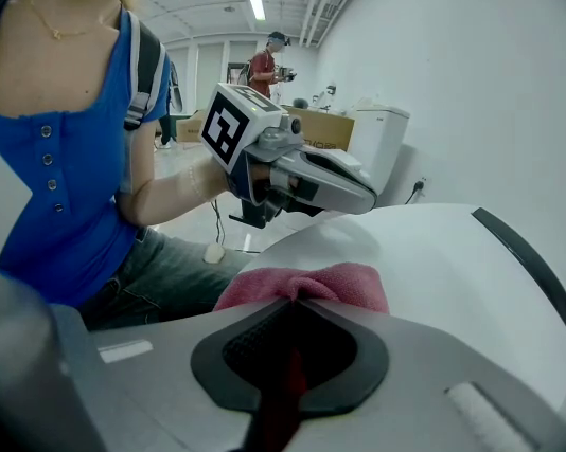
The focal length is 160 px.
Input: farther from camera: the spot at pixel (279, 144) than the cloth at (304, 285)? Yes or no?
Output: yes
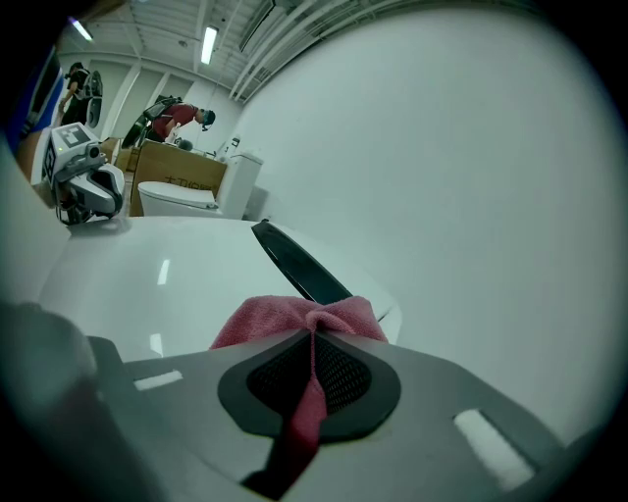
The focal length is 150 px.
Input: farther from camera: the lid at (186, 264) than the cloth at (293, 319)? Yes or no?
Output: yes
